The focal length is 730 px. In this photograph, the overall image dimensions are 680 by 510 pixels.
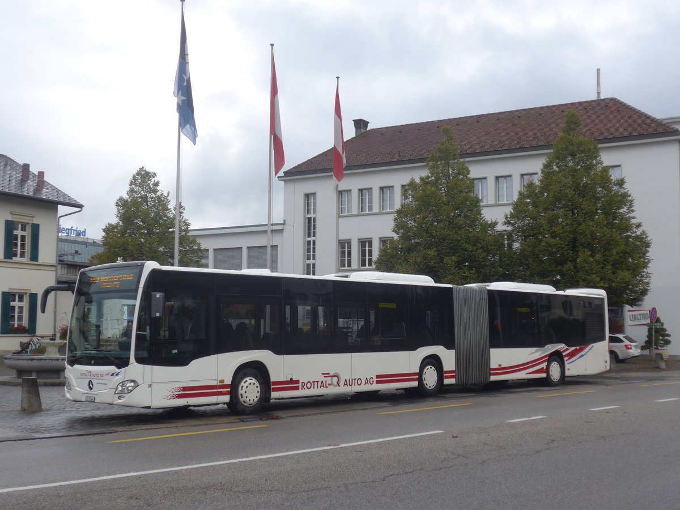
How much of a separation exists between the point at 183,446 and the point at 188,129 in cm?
1750

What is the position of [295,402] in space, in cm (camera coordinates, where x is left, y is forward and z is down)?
(106, 1748, 350)

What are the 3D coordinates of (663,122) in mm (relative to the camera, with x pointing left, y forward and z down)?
(-19886, 45062, -8125)

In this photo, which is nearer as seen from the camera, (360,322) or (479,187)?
(360,322)

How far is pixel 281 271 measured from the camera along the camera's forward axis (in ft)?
179

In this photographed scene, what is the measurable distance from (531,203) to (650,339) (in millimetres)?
10932

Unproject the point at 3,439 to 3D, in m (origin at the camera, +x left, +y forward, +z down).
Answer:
(4.95, 10.80, 2.72)

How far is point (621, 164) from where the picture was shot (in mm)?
42812

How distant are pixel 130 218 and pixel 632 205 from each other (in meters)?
25.4

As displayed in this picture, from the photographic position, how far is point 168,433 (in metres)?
11.4

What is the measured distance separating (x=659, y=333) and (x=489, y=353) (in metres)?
23.3

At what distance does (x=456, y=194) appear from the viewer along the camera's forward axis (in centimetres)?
3528

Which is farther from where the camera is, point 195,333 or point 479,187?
point 479,187

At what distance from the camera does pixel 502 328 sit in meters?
20.7

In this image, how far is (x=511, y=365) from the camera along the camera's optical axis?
20.8 metres

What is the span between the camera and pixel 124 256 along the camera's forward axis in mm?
38469

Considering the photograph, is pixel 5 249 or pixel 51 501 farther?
pixel 5 249

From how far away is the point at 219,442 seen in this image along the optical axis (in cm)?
1027

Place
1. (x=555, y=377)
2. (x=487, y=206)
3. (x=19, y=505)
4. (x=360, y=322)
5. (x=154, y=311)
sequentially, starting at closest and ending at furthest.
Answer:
(x=19, y=505), (x=154, y=311), (x=360, y=322), (x=555, y=377), (x=487, y=206)

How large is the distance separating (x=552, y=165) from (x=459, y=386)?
55.2 feet

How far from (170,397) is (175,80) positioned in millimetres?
15417

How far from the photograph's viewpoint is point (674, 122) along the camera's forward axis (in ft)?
156

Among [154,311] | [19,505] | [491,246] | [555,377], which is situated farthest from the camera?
[491,246]
